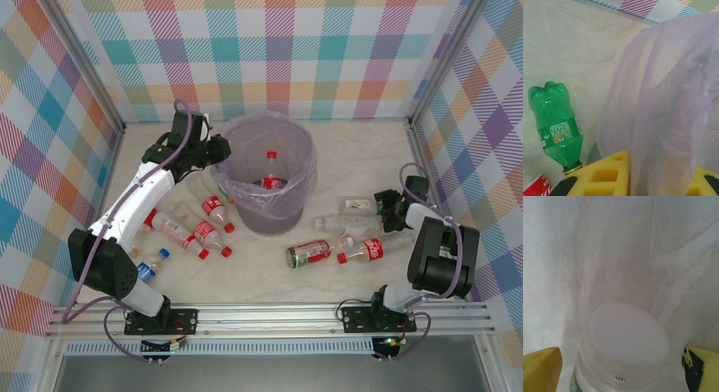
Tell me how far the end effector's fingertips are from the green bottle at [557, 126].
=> 0.194 meters
